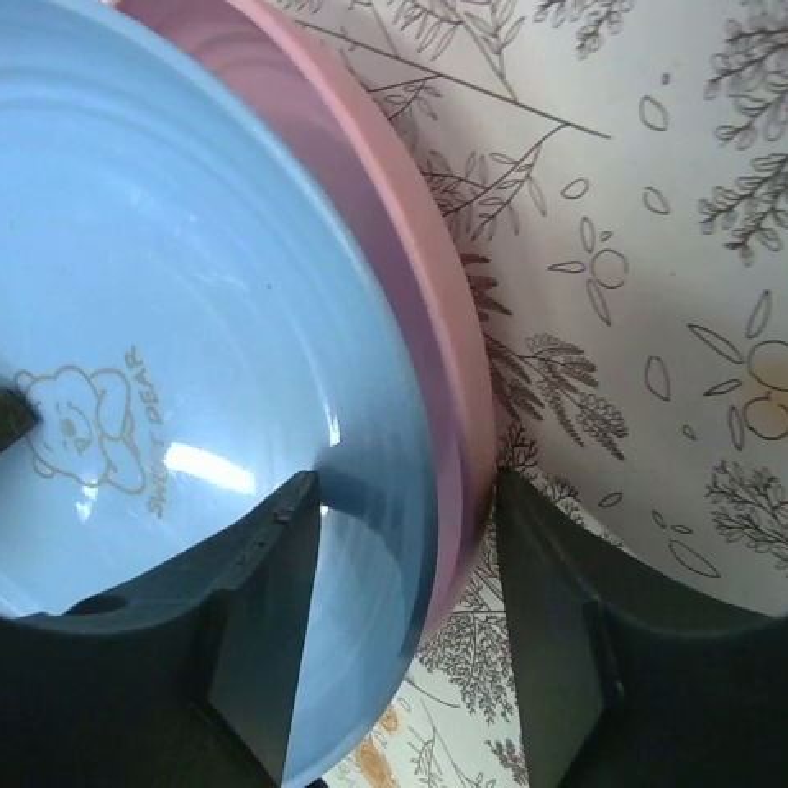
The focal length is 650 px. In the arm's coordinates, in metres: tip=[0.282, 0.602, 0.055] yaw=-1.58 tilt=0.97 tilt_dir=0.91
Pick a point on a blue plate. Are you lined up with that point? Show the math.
Blue plate: at (112, 247)
Going straight down, the gripper lands at: (408, 484)
Error right in the image ≈ -0.054 m
Error up in the image ≈ 0.052 m
Image right, in the arm's axes = (cos(yaw), sin(yaw)) = (cos(-1.58), sin(-1.58)) = (-0.009, -1.000)
Image up, in the arm's axes = (-sin(yaw), cos(yaw)) = (1.000, -0.009)
Move = error right * image right + error up * image up = -0.054 * (-0.009, -1.000) + 0.052 * (1.000, -0.009) = (0.052, 0.054) m
Target = tip + move = (0.282, 0.602) + (0.052, 0.054) = (0.334, 0.656) m
Length of the move = sqrt(0.052^2 + 0.054^2) = 0.075 m
Lined up (within 0.02 m)? 0.075 >= 0.02, so no
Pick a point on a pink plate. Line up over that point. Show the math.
Pink plate: at (375, 192)
Going straight down, the gripper lands at: (408, 484)
Error right in the image ≈ 0.005 m (measured parallel to the ground, though from here the point appears left of the landing spot)
Error up in the image ≈ 0.064 m
Image right, in the arm's axes = (cos(yaw), sin(yaw)) = (cos(-1.58), sin(-1.58)) = (-0.009, -1.000)
Image up, in the arm's axes = (-sin(yaw), cos(yaw)) = (1.000, -0.009)
Move = error right * image right + error up * image up = 0.005 * (-0.009, -1.000) + 0.064 * (1.000, -0.009) = (0.064, -0.006) m
Target = tip + move = (0.282, 0.602) + (0.064, -0.006) = (0.346, 0.596) m
Length of the move = sqrt(0.064^2 + (-0.006)^2) = 0.064 m
Already lined up (within 0.02 m)? 0.064 >= 0.02, so no
